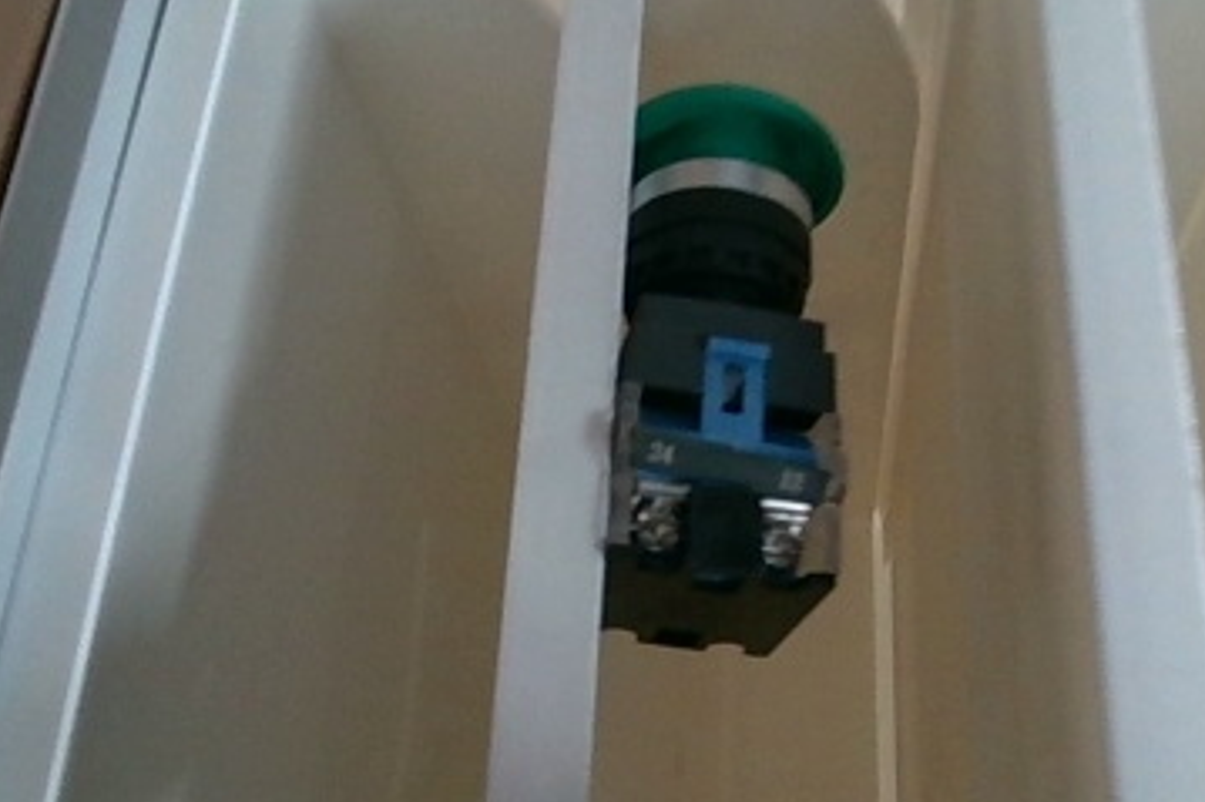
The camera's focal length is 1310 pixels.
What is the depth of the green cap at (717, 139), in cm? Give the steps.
Physical size ≈ 3.2 cm
Opposite edges: (639, 121), (842, 169)
Size in the image = sqrt((842 - 639)^2 + (169 - 121)^2) = 209 px
Depth = focal length * physical size / size in the image = 1310 * 3.2 / 209 = 20.1 cm
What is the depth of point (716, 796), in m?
0.427
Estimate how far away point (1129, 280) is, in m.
0.149
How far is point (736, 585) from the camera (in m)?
0.165
